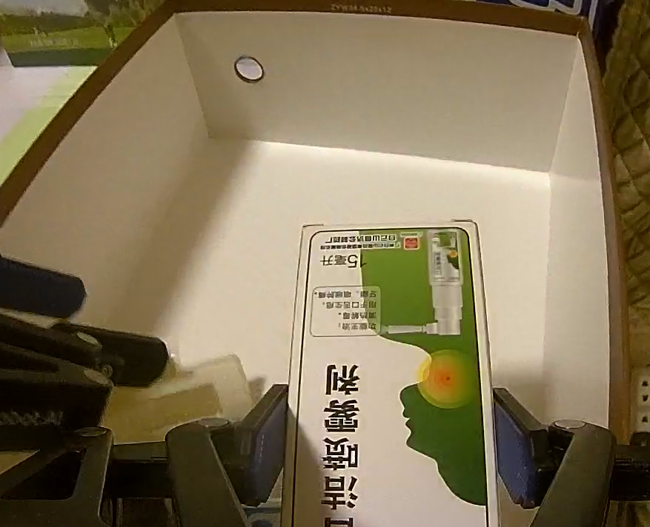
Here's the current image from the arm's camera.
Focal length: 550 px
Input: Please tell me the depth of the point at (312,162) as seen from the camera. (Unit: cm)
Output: I'd say 36.6 cm.
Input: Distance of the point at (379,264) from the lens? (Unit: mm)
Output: Approximately 148 mm.
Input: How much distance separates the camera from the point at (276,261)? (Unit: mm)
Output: Estimated at 320 mm.
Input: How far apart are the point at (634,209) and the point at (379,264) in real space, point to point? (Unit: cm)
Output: 43.1 cm
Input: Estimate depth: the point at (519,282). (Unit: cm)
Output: It's about 29.1 cm away.
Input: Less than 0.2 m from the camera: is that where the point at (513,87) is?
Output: No.
